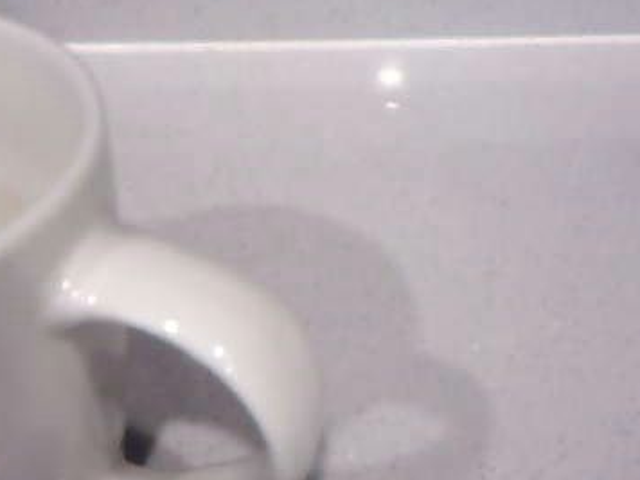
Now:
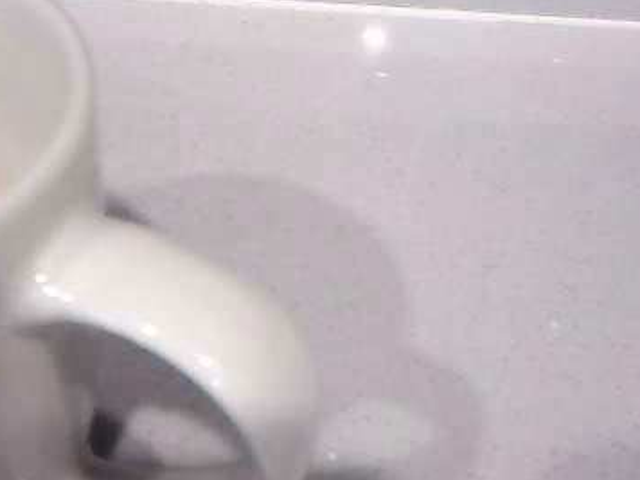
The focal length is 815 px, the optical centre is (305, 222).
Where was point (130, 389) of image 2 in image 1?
[159, 405]
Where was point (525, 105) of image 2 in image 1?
[522, 121]
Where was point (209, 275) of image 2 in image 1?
[212, 277]
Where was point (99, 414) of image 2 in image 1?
[131, 426]
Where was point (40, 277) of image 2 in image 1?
[66, 283]
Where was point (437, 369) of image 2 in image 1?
[446, 370]
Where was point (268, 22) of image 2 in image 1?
[273, 63]
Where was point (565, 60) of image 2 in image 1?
[559, 76]
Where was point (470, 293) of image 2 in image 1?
[475, 299]
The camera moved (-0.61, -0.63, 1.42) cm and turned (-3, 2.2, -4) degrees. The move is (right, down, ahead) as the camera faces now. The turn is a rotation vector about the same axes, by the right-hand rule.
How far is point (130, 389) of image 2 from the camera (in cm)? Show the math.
Same point in image 1: (159, 405)
Lens distortion: small
Corrected for the turn = (159, 405) rotated by (3, -2.2, 4) degrees = (117, 350)
Disparity in y = 350 − 389 = -39 px
Pixels from centre = 350 − 222 = 128 px
Depth = (focal length × move down − pixels from centre × move ahead) ÷ disparity = (815 × (-0.63) − 128 × 1.42) ÷ (-39) = (-513.45 − 181.76) ÷ (-39) = -695.21 ÷ (-39) = 17.8 cm
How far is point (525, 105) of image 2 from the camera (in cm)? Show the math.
Same point in image 1: (522, 121)
Lens distortion: small
Corrected for the turn = (522, 121) rotated by (3, -2.2, 4) degrees = (498, 93)
Disparity in x = 498 − 525 = -27 px
Pixels from centre = 498 − 305 = 193 px
Depth = (focal length × move right − pixels from centre × move ahead) ÷ disparity = (815 × (-0.61) − 193 × 1.42) ÷ (-27) = (-497.15 − 274.06) ÷ (-27) = -771.21 ÷ (-27) = 28.6 cm
